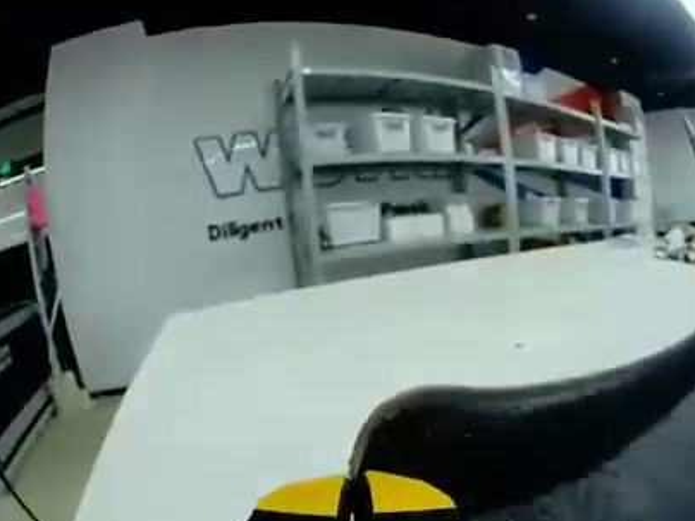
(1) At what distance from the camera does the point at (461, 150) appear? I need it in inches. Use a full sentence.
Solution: The point at (461, 150) lies at roughly 105.7 in from the camera.
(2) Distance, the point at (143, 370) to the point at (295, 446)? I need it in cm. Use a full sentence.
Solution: The actual distance between the point at (143, 370) and the point at (295, 446) is close to 32.4 cm.
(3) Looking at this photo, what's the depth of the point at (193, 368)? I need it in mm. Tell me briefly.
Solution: The point at (193, 368) is at a depth of 454 mm.
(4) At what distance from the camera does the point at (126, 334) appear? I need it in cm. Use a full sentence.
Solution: The distance from the camera to the point at (126, 334) is 212.9 cm.
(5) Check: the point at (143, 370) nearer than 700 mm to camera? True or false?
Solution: true
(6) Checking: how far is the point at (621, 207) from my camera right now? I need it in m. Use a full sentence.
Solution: Seen from the camera, the point at (621, 207) lies at a depth of 3.347 m.
